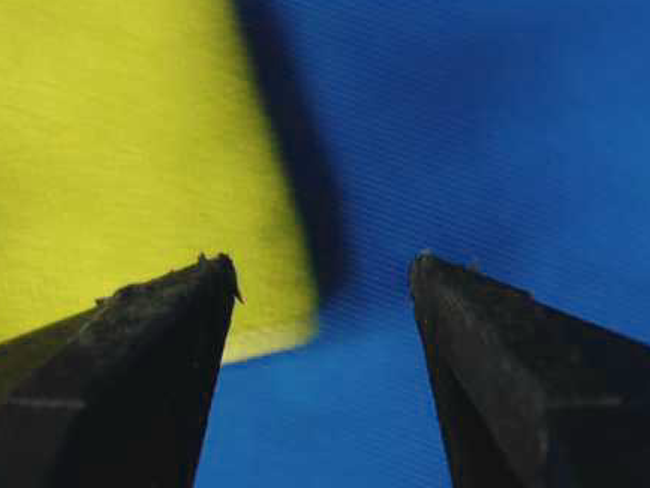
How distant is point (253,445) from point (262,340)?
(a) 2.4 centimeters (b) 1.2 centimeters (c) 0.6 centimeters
a
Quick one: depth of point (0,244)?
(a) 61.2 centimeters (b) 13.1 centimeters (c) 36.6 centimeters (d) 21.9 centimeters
d
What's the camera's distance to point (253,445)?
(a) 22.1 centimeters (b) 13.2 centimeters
a
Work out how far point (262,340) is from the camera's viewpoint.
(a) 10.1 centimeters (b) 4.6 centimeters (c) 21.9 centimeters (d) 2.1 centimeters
c
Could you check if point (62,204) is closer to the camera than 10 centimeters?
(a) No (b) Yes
a
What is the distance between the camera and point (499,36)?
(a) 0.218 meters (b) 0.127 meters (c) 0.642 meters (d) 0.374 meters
a
